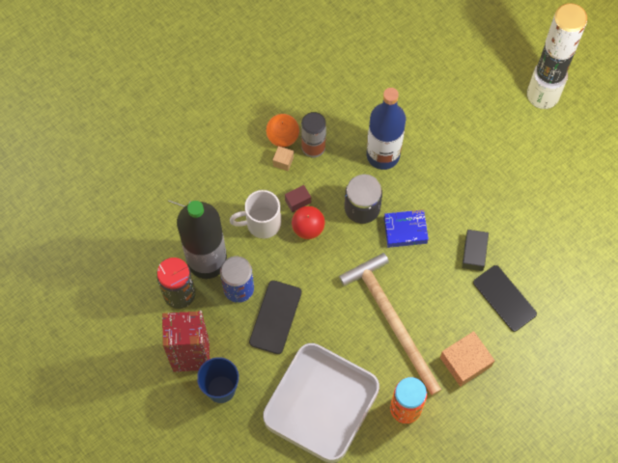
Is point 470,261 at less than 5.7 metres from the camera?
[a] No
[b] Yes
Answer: b
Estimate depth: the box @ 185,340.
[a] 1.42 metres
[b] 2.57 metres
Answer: b
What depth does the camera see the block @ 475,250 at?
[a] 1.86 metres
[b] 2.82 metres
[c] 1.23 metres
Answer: b
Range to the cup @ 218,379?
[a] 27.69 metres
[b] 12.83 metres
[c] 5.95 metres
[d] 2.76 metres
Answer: d
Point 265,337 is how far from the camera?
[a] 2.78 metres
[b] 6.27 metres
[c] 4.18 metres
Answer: a
